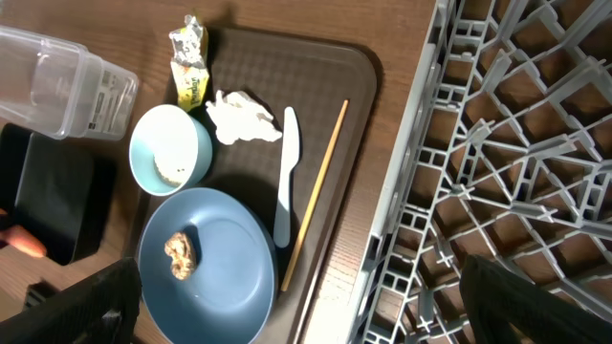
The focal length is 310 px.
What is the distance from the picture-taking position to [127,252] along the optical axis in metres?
0.479

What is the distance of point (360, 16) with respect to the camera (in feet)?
1.202

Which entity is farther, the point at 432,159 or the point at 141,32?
the point at 141,32

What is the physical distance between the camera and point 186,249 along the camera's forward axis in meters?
0.410

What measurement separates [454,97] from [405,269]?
0.184m

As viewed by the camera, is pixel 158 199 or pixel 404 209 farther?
pixel 158 199

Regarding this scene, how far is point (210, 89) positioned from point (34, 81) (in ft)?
1.414

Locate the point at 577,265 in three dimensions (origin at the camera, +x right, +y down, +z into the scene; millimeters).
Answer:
(243, 84, 273)

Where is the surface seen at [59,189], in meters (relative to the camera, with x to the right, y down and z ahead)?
(-0.436, 0.035, 0.551)

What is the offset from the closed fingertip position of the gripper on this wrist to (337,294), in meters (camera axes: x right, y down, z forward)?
(0.039, 0.108, 0.260)

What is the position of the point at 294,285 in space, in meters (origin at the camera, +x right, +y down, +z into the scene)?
(-0.011, 0.138, 0.373)

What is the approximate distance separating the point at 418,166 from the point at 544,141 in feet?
0.359

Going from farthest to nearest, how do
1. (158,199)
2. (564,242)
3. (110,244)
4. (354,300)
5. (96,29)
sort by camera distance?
1. (96,29)
2. (110,244)
3. (158,199)
4. (564,242)
5. (354,300)

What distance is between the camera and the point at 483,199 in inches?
11.54

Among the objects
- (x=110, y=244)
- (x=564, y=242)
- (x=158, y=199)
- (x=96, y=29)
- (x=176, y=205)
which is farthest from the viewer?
(x=96, y=29)

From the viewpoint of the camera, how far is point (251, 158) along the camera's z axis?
40.4 cm

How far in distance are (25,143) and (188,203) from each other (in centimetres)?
44.6

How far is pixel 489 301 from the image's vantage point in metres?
0.078

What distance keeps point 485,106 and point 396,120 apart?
0.087 m

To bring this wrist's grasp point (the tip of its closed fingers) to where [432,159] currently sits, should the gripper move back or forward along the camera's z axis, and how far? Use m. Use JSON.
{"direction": "forward", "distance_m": 0.218}

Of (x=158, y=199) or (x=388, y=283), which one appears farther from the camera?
(x=158, y=199)

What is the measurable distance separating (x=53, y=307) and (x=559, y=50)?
389 mm

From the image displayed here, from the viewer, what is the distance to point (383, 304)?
335mm

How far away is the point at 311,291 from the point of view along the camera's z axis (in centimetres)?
35.6

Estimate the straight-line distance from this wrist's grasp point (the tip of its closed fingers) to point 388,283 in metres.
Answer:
0.261

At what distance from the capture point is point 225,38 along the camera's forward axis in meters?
0.433

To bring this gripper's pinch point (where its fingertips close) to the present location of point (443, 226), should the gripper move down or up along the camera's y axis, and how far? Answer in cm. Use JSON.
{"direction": "down", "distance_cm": 2.3}
